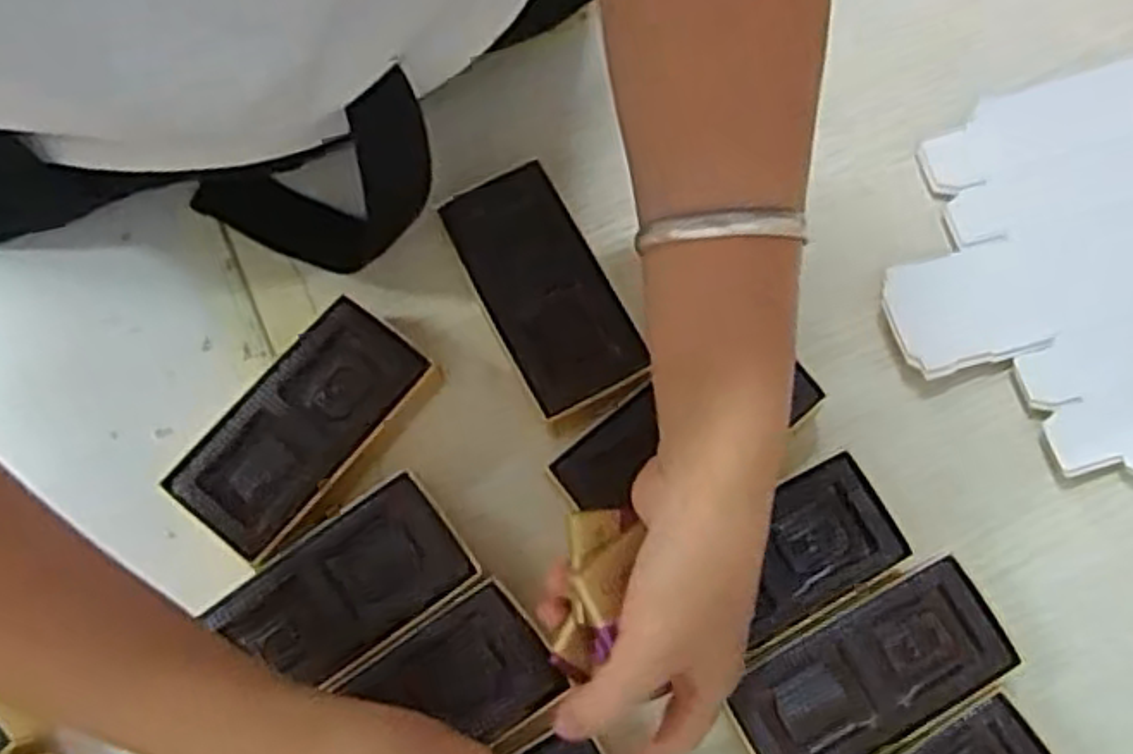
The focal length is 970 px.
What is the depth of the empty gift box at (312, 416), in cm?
42.5
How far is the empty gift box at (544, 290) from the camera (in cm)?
44.2
